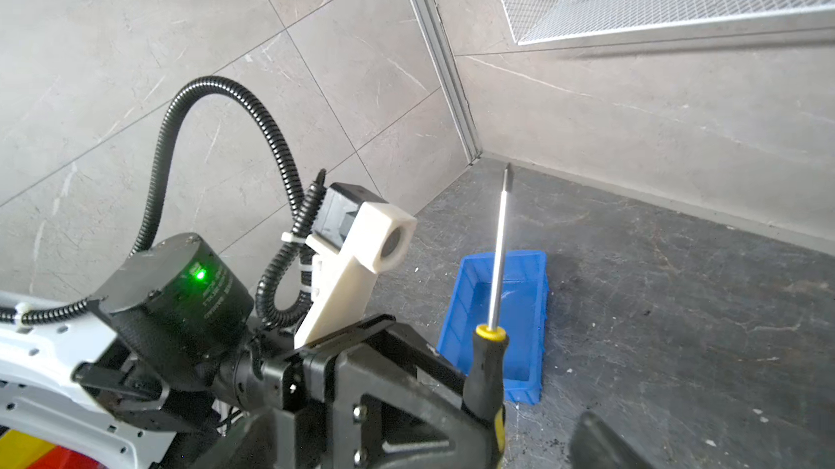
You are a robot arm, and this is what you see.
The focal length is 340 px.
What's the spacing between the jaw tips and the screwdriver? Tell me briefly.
64 millimetres, roughly.

